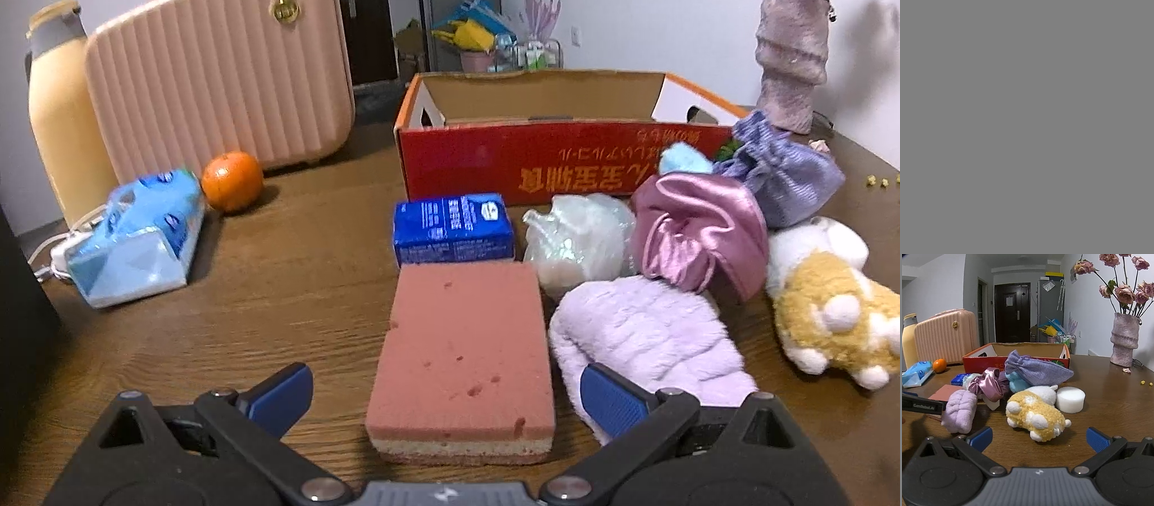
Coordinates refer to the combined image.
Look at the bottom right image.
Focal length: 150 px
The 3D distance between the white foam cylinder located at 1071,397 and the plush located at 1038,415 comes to 102 mm.
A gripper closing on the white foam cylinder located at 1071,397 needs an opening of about 55 mm.
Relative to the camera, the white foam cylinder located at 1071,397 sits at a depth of 272 mm.
